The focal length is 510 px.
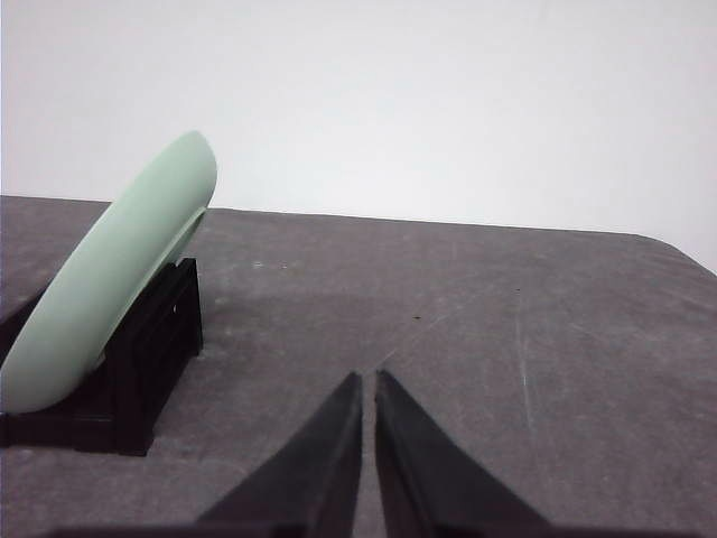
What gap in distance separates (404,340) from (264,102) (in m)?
0.406

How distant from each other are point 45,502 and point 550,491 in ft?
0.915

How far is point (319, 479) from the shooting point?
0.077m

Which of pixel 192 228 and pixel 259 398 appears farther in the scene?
pixel 259 398

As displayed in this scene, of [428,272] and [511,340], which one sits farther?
[428,272]

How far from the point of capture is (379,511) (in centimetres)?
27.6

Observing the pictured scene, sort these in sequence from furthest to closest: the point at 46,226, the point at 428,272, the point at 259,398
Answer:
the point at 46,226, the point at 428,272, the point at 259,398

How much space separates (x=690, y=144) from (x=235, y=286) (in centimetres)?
63.2

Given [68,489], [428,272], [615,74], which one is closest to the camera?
[68,489]

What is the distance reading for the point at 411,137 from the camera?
694 millimetres

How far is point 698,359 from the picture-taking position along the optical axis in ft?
1.445

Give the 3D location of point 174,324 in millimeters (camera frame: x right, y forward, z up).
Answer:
(-133, 348, -39)

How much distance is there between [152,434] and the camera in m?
0.316

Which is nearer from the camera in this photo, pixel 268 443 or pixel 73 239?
pixel 268 443

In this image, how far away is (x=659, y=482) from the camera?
1.010 ft

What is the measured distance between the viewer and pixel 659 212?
737 mm

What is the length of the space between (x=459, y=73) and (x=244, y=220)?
346 mm

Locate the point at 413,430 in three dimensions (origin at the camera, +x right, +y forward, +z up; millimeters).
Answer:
(8, 93, -30)

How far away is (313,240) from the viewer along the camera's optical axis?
640 millimetres

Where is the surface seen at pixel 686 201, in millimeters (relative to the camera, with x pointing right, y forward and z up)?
(455, 730, 95)

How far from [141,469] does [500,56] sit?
60.7cm

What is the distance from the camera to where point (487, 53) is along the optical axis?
652 millimetres

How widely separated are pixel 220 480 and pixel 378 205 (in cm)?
50.1
